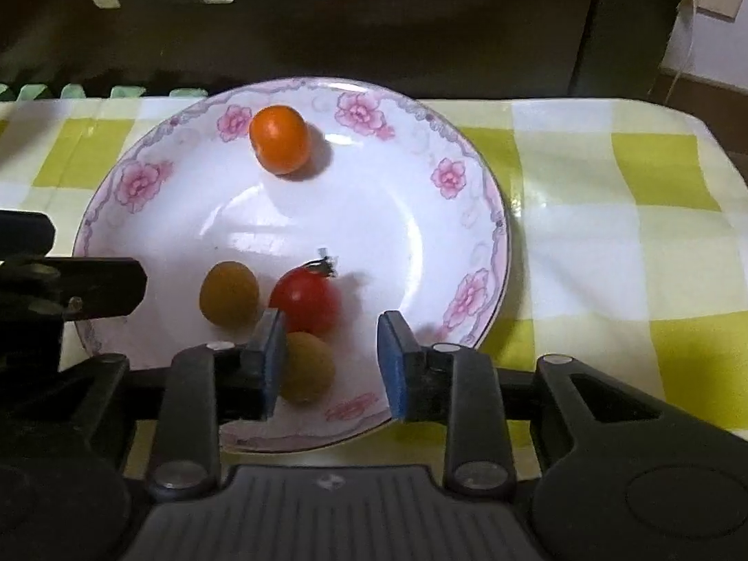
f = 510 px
the orange est. width ... 3 centimeters
the red tomato depth (from camera) ... 19 centimeters
more distant of the orange / the brown fruit ... the orange
range the brown fruit located at (228, 293) to the white flowered plate located at (470, 297) ... 9 centimeters
